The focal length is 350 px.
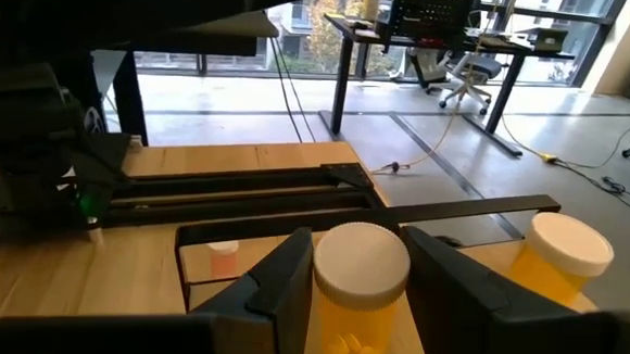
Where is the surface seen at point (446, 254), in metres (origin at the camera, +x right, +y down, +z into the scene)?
(0.031, 0.018, 0.082)

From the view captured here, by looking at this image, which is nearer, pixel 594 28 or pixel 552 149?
pixel 552 149

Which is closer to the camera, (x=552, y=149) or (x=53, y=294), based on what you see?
(x=53, y=294)

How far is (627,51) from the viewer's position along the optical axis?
4.195 meters

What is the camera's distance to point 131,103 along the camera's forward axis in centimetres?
113.8

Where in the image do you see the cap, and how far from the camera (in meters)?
(362, 265), 0.092 meters

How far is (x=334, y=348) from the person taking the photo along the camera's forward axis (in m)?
0.106

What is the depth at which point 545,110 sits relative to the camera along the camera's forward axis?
359.4cm

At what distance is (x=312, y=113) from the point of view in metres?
2.875

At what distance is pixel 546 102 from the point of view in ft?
12.477

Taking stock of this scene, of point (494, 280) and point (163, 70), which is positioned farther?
point (163, 70)

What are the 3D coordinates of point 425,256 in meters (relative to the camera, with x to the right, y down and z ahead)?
(0.026, 0.019, 0.083)

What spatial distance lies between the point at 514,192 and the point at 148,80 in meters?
2.987

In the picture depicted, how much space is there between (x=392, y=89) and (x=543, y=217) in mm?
3657

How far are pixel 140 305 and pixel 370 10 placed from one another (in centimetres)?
253.3

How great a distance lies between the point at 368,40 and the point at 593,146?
2419mm

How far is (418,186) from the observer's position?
2.129m

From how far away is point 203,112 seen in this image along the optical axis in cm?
267.3

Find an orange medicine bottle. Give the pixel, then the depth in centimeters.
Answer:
(356, 312), 9.0 centimeters
